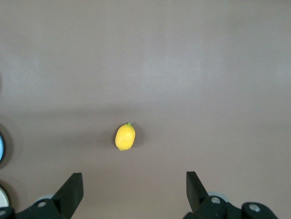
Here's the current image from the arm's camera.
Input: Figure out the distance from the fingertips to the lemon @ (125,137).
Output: From the end effector fingertips to the lemon @ (125,137) it is 39.3 centimetres.
